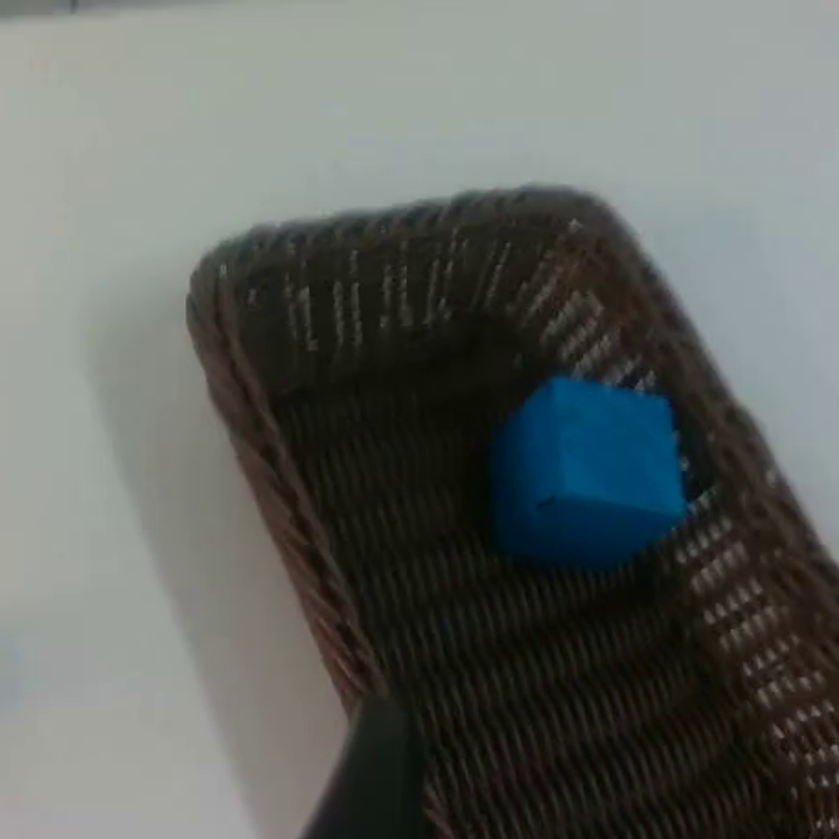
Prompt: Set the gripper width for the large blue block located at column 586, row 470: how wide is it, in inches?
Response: Somewhere near 2.8 in.

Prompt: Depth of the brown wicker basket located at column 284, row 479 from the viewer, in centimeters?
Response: 35.6 cm from the camera.

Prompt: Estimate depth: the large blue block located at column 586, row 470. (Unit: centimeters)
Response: It's 39.5 cm away.

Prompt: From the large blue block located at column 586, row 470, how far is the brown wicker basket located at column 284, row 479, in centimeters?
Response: approx 11.1 cm

